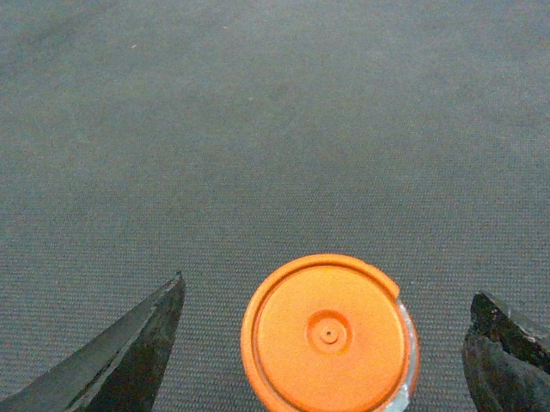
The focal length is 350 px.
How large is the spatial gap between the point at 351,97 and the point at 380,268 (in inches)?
6.38

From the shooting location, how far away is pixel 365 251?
0.191 meters

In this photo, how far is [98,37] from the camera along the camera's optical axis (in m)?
0.416

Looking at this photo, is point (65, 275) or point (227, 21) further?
point (227, 21)

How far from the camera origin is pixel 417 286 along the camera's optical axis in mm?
176

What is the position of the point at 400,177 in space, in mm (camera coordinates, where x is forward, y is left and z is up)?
(223, -76, 23)

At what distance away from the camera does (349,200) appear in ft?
0.703

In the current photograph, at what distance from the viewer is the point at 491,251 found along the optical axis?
185 millimetres

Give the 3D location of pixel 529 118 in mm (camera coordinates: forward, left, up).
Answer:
(251, -180, 69)

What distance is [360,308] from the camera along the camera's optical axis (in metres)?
0.088

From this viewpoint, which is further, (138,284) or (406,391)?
(138,284)

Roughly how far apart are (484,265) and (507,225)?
0.033m

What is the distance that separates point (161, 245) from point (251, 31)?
11.56 inches

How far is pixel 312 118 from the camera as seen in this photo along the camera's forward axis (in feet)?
0.893

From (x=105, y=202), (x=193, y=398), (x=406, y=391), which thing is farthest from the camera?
(x=105, y=202)

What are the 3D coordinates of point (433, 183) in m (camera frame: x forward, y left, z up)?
(0.218, -0.096, 0.019)

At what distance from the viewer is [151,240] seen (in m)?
0.208

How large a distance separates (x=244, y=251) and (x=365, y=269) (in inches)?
4.49

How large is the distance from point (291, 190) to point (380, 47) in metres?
0.208

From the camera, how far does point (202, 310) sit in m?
0.178

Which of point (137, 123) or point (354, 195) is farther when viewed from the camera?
point (137, 123)

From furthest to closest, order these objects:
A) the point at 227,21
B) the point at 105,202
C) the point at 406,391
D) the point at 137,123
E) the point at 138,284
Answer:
the point at 227,21 → the point at 137,123 → the point at 105,202 → the point at 138,284 → the point at 406,391

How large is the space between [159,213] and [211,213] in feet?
0.114
